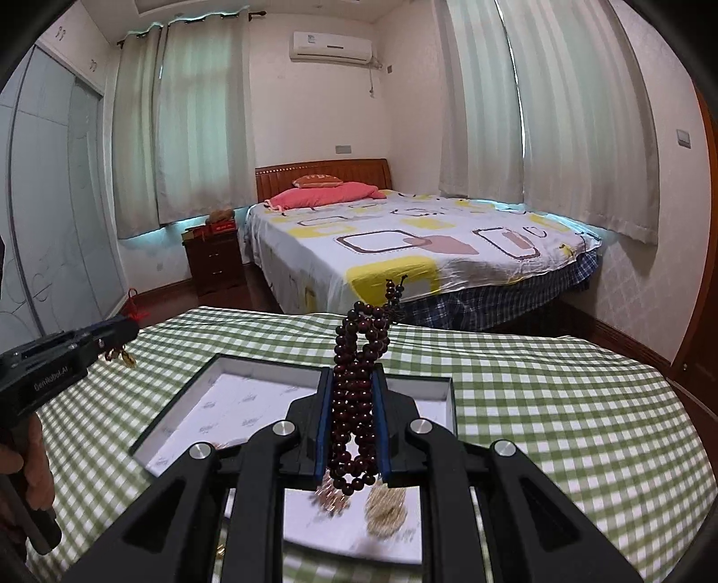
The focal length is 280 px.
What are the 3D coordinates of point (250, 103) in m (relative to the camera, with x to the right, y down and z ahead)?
(-0.860, -1.760, 1.774)

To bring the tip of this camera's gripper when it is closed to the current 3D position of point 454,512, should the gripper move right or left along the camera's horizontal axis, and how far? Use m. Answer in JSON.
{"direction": "right", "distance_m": 0.021}

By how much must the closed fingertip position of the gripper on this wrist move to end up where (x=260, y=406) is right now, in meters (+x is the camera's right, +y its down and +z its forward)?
(-0.115, 0.089, 0.194)

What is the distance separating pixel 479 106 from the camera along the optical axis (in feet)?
4.37

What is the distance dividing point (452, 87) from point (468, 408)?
2.17 metres

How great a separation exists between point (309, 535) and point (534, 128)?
6.208 feet

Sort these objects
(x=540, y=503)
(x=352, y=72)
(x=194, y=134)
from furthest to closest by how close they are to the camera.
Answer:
1. (x=352, y=72)
2. (x=194, y=134)
3. (x=540, y=503)

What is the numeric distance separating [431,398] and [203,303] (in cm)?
201.5

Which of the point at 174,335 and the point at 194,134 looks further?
the point at 194,134

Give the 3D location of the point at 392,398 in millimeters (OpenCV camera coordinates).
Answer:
(15, 32, 91)

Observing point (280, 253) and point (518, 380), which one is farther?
point (280, 253)

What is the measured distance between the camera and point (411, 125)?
2131mm

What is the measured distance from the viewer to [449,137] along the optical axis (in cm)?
169.1

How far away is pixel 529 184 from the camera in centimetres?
129.0

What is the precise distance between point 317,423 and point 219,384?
1.128 ft

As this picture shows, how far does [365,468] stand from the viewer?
0.10 metres

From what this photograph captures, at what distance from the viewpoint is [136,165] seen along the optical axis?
1.56 meters

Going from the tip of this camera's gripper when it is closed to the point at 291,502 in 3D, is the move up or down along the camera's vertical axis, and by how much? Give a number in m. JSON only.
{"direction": "down", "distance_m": 0.145}

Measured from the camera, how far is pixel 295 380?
353 mm

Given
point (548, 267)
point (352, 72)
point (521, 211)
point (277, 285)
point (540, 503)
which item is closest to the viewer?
point (540, 503)

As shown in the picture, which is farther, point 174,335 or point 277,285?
point 277,285

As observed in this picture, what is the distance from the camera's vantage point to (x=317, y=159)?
239.1cm

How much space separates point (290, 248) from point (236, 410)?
0.67 m

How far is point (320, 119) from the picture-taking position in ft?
7.32

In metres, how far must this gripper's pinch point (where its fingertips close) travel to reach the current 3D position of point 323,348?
0.30

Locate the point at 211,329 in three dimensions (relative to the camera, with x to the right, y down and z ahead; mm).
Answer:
(-278, 44, 501)

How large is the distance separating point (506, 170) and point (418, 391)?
5.508 ft
